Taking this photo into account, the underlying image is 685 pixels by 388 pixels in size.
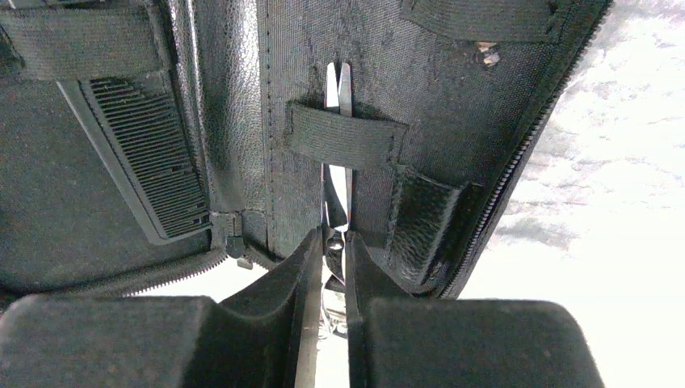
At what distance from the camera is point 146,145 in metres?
0.126

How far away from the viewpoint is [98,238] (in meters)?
0.141

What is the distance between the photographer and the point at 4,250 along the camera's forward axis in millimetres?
127

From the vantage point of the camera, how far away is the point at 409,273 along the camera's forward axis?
0.484 ft

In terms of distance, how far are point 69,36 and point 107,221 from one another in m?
0.072

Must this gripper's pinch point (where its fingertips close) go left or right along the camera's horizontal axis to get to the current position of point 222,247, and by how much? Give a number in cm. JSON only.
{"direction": "left", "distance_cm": 5.4}

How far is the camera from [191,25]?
0.357 ft

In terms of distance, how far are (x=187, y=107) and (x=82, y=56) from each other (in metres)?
0.034

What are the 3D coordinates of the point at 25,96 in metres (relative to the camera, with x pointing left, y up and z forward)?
(0.094, 0.028, 0.101)

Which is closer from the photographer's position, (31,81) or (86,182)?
(31,81)

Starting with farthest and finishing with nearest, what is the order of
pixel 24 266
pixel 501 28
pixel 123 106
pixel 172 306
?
pixel 24 266 → pixel 123 106 → pixel 501 28 → pixel 172 306

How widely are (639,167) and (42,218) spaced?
207 millimetres

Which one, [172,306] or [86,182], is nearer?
[172,306]

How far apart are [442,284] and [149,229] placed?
0.126m

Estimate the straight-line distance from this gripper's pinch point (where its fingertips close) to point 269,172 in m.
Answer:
0.038

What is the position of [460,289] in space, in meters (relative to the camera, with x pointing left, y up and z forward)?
(-0.049, -0.042, 0.152)

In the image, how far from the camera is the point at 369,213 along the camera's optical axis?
143mm

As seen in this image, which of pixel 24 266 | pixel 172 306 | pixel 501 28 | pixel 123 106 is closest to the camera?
pixel 172 306

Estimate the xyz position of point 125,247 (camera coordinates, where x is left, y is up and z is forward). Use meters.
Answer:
(0.096, -0.024, 0.149)

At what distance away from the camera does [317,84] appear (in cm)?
11.6

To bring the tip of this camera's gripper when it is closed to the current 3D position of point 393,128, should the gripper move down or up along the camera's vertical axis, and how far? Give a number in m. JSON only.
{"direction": "up", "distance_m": 0.040}

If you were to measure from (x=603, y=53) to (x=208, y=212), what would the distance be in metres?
0.154

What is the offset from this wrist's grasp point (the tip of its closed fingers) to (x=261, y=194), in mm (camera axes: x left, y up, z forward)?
(32, 18, 4)

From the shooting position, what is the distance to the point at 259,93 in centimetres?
12.3

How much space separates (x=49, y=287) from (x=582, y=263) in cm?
21.8

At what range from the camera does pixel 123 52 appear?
0.339 ft
